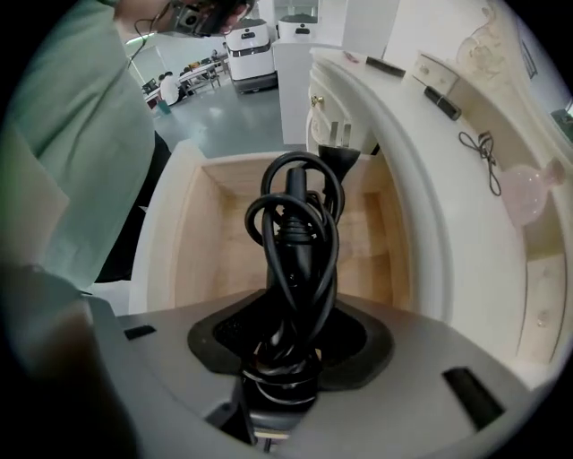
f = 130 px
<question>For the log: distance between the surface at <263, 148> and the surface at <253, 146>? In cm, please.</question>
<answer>10.4 cm.</answer>
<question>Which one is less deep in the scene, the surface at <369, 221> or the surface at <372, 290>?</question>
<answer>The surface at <372, 290>.</answer>
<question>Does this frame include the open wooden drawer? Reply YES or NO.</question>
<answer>YES.</answer>
